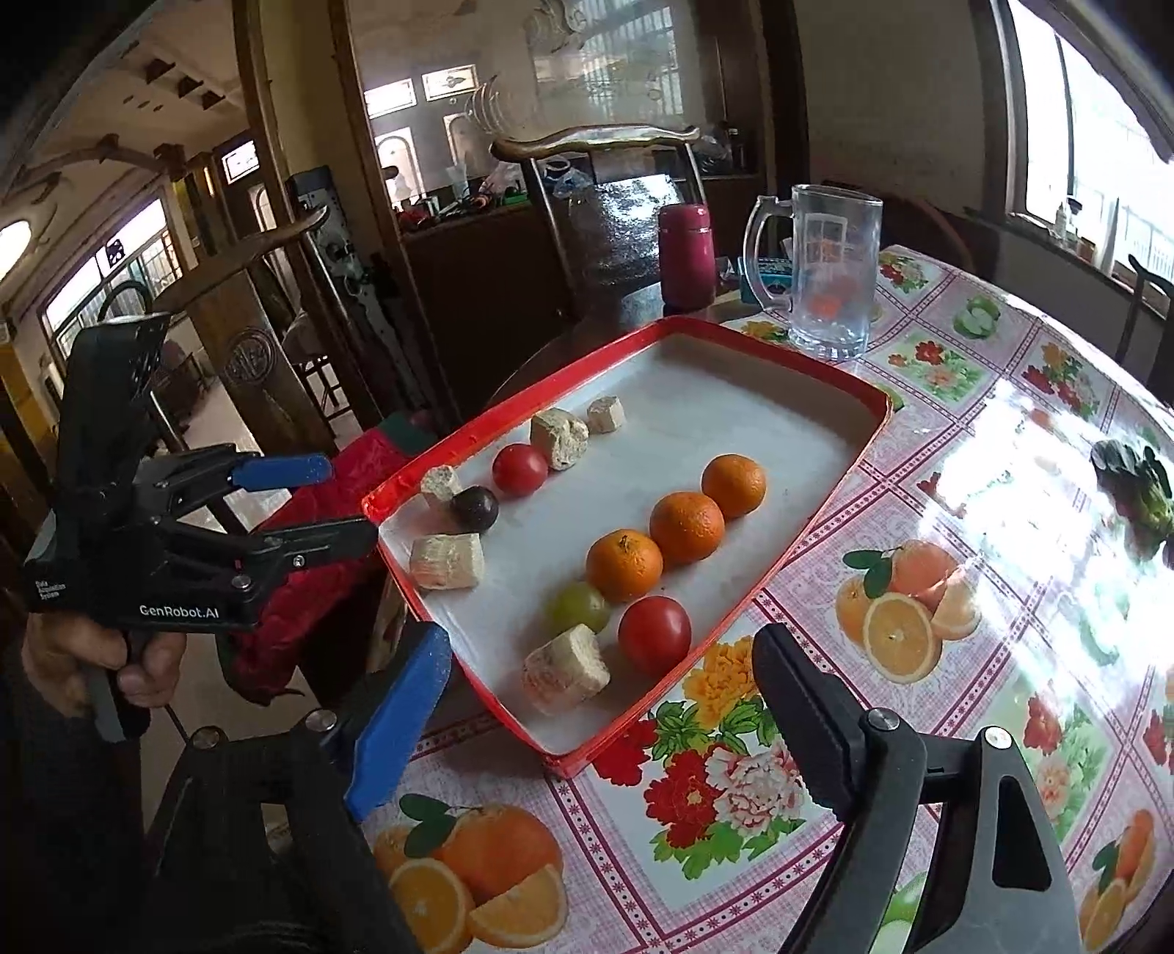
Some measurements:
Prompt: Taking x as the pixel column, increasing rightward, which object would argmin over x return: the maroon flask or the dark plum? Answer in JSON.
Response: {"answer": "the dark plum"}

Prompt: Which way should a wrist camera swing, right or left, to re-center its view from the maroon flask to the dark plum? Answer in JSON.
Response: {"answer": "left"}

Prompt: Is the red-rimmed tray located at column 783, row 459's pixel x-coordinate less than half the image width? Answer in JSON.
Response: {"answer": "no"}

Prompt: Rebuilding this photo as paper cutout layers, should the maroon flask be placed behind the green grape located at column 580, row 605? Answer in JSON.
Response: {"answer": "yes"}

